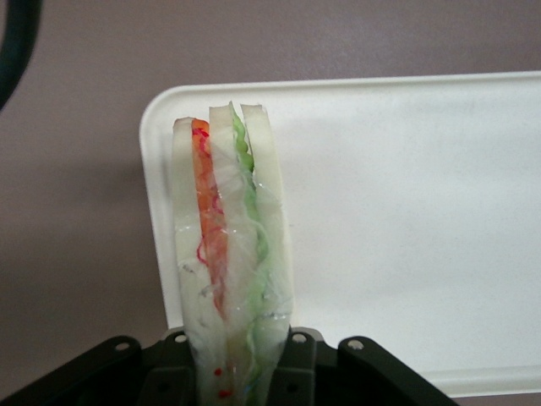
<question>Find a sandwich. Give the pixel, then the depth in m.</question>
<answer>(226, 255), 0.112 meters</answer>
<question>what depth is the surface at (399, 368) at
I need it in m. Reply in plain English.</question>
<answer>About 0.099 meters from the camera.</answer>
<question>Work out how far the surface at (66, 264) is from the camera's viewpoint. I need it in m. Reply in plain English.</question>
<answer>The depth is 0.256 meters.</answer>
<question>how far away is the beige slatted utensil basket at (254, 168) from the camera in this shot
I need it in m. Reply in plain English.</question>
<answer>The camera can't see the beige slatted utensil basket from here.</answer>
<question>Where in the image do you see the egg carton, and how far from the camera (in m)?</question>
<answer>This image doesn't seem to have an egg carton in it.</answer>
